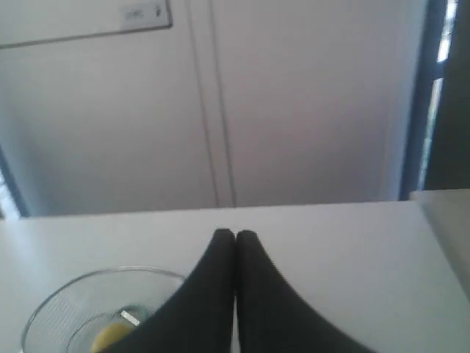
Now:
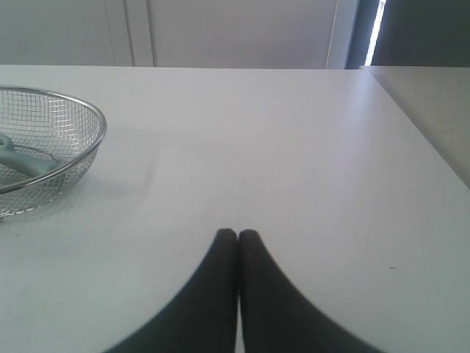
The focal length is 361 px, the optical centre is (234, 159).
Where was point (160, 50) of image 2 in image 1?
[240, 171]
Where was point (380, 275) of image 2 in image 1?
out of view
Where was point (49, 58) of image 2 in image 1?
[155, 186]
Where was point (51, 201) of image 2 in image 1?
out of view
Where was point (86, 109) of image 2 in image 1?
hidden
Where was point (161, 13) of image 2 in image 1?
[239, 145]
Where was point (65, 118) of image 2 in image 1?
hidden
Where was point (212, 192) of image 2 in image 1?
out of view
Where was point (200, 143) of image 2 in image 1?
hidden
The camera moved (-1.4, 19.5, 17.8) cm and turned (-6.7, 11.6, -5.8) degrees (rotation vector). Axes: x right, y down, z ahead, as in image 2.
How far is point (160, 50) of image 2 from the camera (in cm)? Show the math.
Match in image 1: (240, 171)
Lens distortion: small
Corrected for the turn = (240, 171) rotated by (6.7, -11.6, 5.8) degrees = (167, 125)
Disparity in y = 125 − 50 = 75 px
Pixels from centre = 125 − 159 = -34 px
Depth = (focal length × move down − pixels from centre × move ahead) / disparity = (361 × 19.5 − (-34) × 17.8) / 75 = (7039.5 − (-605.2)) / 75 = 7644.7 / 75 = 101.9 cm
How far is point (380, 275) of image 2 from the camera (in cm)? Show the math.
Match in image 1: out of view, so can't triangulate
Depth ≈ 31.0 cm
